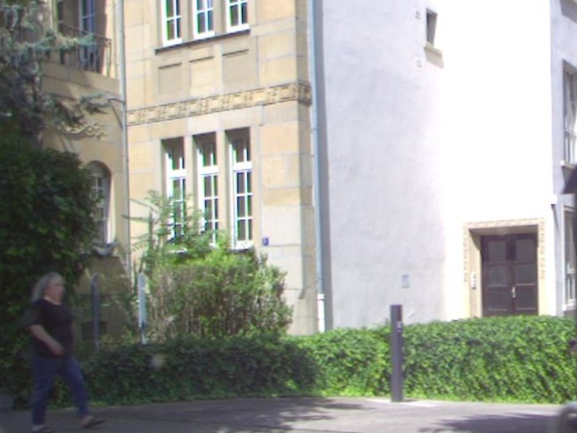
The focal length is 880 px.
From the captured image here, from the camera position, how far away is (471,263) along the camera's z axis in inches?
820

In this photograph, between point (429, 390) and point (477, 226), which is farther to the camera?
point (477, 226)

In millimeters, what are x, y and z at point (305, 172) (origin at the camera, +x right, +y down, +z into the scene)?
(370, -777, 16640)

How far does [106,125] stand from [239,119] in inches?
123

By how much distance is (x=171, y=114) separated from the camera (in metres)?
18.6

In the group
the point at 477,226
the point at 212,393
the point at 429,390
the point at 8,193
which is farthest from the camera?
the point at 477,226

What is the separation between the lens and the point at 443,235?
68.8 ft

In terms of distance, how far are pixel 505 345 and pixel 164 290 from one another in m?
6.03

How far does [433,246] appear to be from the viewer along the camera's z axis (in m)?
20.5

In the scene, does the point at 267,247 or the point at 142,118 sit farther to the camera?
the point at 142,118

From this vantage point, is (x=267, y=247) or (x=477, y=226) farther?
(x=477, y=226)

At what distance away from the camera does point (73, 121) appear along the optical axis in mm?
16539

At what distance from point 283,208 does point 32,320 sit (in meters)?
7.69

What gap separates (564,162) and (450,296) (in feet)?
13.4

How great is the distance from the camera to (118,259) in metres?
18.9

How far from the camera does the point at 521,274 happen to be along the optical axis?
22.7m

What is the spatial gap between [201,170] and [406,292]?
5084 millimetres

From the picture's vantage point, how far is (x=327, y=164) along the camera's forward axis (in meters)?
17.2

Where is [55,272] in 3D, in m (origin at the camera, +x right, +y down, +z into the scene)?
(-2.82, 0.68, 11.40)

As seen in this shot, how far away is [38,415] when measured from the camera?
31.9 ft

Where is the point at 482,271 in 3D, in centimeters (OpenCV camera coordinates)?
(471, 126, 2097)

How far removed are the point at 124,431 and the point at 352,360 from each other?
468cm

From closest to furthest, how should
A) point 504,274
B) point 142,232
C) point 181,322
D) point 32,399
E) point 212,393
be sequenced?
point 32,399 → point 212,393 → point 181,322 → point 142,232 → point 504,274
